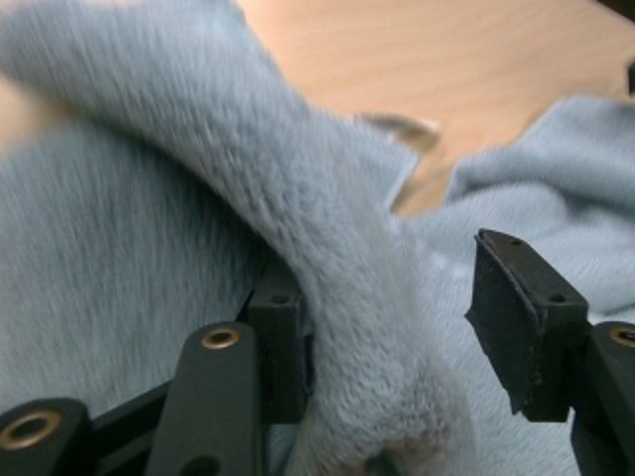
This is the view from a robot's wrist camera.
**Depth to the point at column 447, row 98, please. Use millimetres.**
approx. 295 mm

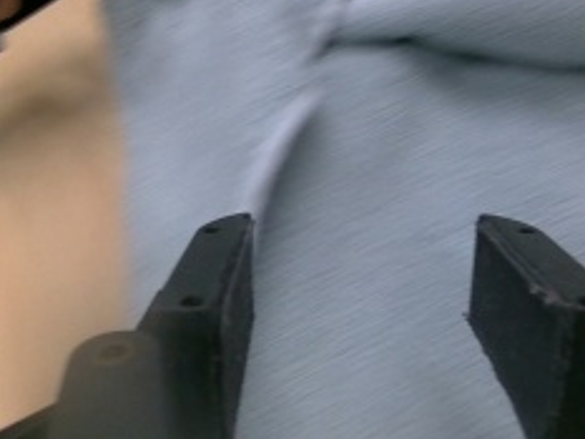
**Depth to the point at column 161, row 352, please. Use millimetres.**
approx. 69 mm

